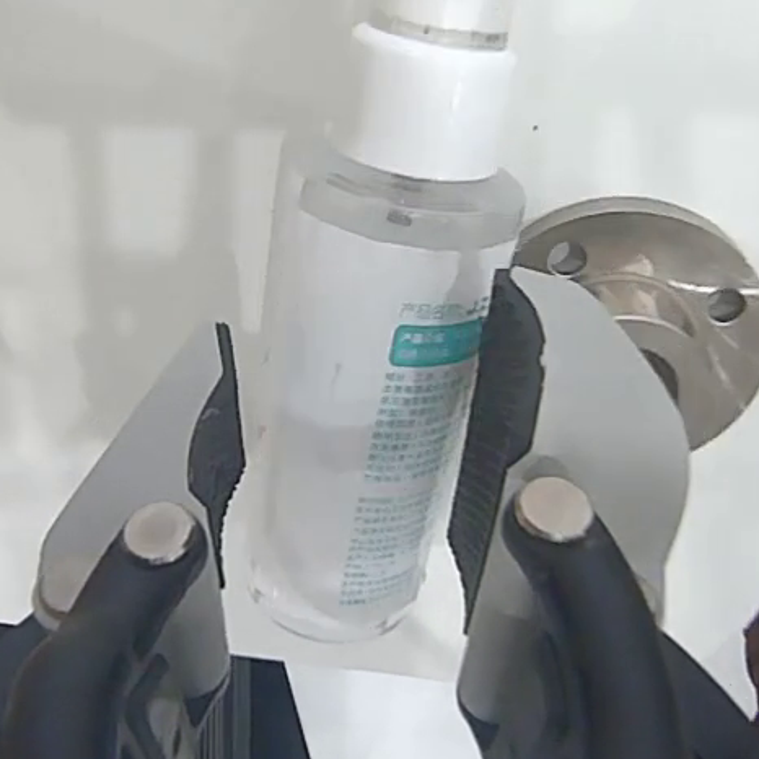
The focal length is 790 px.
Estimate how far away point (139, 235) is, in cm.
16.6
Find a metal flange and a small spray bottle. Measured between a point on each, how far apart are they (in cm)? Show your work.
Metal flange: pixel (662, 267), depth: about 14.0 cm
Small spray bottle: pixel (401, 220), depth: about 11.4 cm
Gap in the image plane: about 4.8 cm
Depth gap = 14.0 - 11.4 = 2.6 cm
Distance = sqrt(gap in the image plane^2 + depth gap^2) = sqrt(4.8^2 + 2.6^2) = 5.5 cm
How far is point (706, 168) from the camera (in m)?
0.136
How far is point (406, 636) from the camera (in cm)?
21.3
